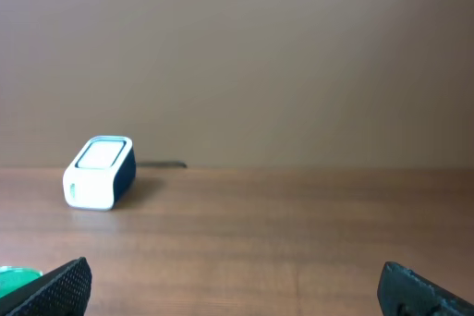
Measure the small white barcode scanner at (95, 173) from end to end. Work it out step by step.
True size ≈ 11.5 cm
Edges: (65, 173), (135, 173)
Apparent size = 135 − 65 = 70 px
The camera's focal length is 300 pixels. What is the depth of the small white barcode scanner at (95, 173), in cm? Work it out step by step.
Depth = focal length × true size ÷ apparent size = 300 × 11.5 ÷ 70 = 49.3 cm
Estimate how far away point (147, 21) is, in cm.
53.6
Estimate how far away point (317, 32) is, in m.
0.533
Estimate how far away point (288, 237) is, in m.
0.423
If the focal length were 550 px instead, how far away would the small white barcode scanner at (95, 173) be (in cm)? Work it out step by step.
Depth = focal length × true size ÷ apparent size = 550 × 11.5 ÷ 70 = 90.4 cm
